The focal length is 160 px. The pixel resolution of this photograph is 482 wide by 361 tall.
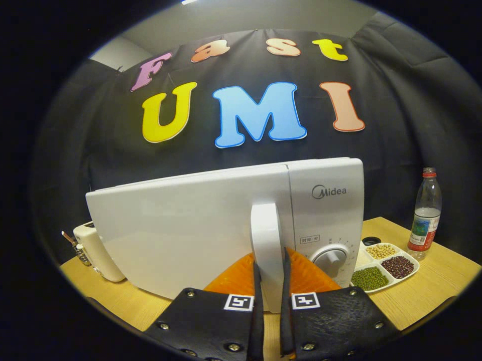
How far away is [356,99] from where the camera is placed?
19.79 inches

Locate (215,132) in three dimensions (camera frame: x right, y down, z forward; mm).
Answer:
(-99, -204, 583)

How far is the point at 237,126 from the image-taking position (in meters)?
0.57

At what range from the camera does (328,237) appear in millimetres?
125

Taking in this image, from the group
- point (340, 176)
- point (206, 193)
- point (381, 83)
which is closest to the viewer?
point (340, 176)

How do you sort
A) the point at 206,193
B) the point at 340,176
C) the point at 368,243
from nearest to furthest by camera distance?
the point at 340,176 < the point at 206,193 < the point at 368,243

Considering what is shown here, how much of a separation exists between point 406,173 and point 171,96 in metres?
1.15

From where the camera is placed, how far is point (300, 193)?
0.12m

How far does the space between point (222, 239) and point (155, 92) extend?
2.856ft

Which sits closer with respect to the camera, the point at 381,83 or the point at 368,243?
the point at 368,243

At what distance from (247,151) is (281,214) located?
0.46 m

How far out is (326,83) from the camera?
0.52 m

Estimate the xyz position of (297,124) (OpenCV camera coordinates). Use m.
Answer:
(0.197, -0.236, 0.538)

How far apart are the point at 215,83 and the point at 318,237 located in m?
0.73

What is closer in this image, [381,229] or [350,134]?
[381,229]

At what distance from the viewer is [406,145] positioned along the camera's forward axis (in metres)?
0.46

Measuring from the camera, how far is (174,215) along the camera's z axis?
0.15 metres

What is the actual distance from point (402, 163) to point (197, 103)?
0.94m

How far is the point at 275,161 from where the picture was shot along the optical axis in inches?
21.75

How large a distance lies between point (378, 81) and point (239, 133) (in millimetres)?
810

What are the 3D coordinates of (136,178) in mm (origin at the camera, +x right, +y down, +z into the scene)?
(-476, -15, 637)

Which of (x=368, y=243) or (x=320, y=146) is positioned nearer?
(x=368, y=243)

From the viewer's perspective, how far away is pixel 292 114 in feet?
1.77
